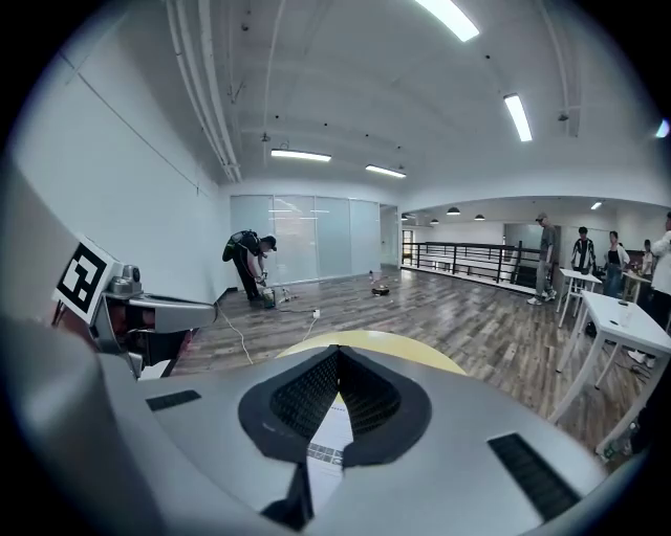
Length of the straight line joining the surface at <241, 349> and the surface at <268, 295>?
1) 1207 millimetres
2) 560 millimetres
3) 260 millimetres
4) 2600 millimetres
1) 1207 millimetres

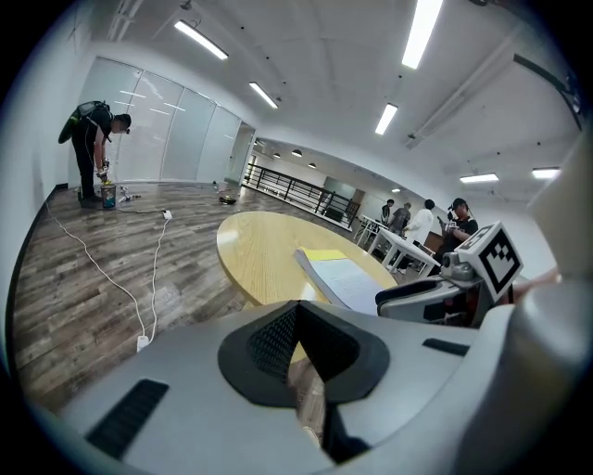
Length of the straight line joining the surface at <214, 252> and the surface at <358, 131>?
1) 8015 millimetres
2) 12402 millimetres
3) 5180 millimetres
3) 5180 millimetres

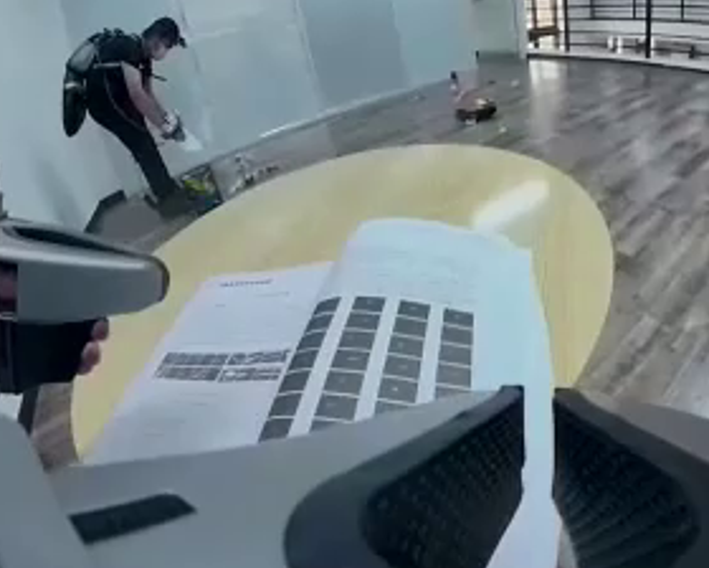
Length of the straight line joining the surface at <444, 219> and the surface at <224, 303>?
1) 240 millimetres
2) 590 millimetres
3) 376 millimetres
1) 240 millimetres

